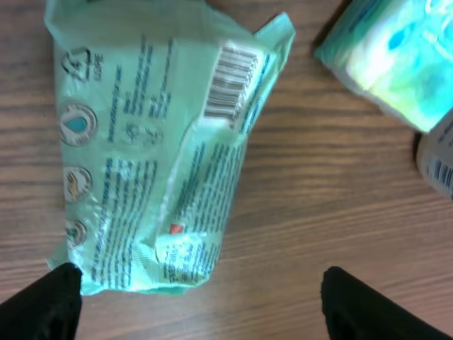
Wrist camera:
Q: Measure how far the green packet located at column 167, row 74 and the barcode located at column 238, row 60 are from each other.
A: About 2 cm apart.
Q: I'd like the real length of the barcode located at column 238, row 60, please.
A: 2 cm, roughly.
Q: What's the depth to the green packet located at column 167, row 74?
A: 9 cm from the camera.
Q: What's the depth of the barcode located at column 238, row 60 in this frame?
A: 9 cm from the camera.
